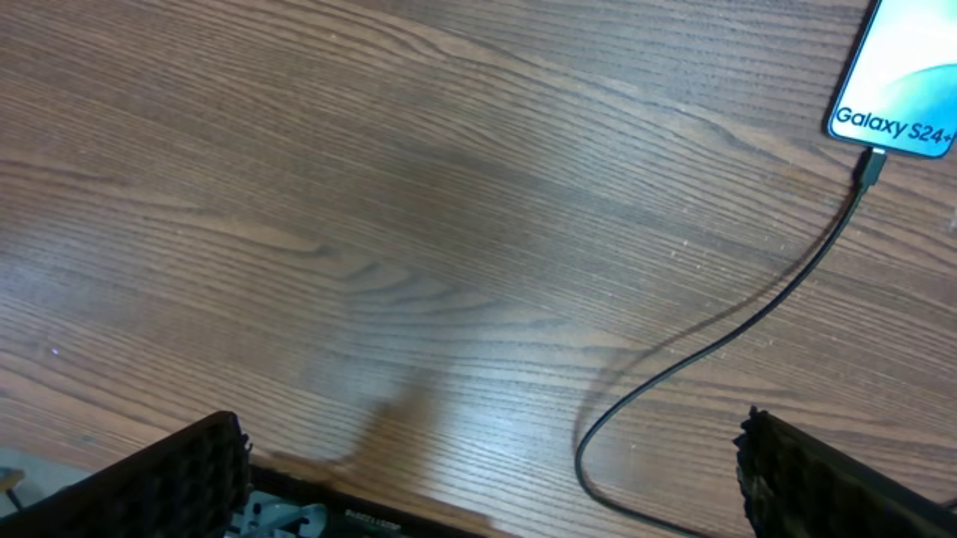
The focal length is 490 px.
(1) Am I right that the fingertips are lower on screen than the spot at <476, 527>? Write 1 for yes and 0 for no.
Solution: 0.
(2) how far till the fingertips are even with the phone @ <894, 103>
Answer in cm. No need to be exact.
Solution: Around 24 cm to go.
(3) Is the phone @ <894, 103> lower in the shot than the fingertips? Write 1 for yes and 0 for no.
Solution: 0.
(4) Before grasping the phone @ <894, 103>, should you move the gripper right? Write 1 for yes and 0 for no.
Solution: 1
